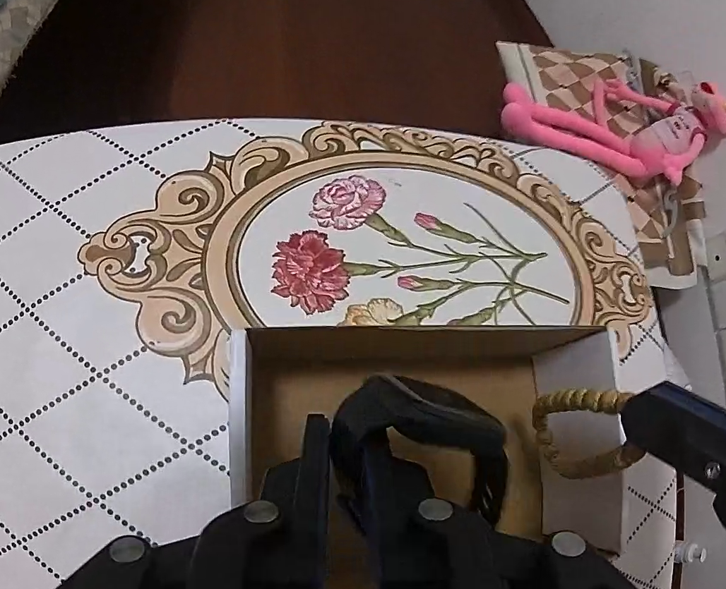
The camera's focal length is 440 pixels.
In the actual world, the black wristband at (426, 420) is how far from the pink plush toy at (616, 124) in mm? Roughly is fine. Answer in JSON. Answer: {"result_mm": 862}
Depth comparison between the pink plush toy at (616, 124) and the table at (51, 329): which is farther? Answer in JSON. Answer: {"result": "pink plush toy"}
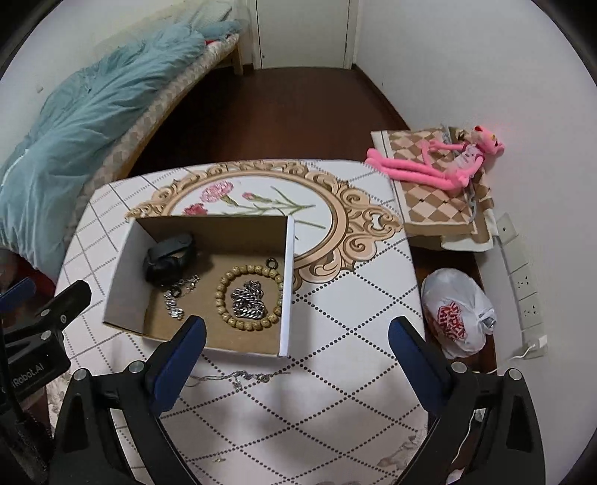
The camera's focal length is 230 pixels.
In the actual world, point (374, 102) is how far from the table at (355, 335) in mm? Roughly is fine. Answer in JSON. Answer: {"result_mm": 1660}
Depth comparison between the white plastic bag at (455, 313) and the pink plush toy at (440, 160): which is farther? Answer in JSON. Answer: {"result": "pink plush toy"}
